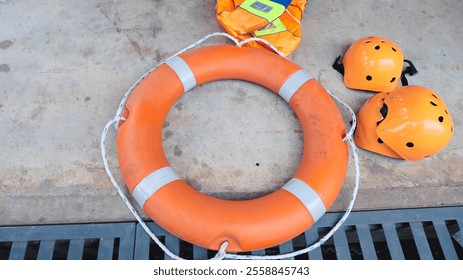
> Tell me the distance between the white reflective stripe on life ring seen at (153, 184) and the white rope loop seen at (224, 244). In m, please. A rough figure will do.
approx 0.3m
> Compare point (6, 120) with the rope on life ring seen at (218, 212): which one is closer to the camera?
Should be the rope on life ring seen at (218, 212).
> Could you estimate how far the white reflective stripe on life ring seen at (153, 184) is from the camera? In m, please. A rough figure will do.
The camera is 1.6m from the white reflective stripe on life ring seen at (153, 184).
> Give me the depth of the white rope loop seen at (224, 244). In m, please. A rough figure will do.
Looks like 1.5m.
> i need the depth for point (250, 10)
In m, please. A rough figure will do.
I'd say 1.9m.
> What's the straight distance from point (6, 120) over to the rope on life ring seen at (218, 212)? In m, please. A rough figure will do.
Around 0.8m.
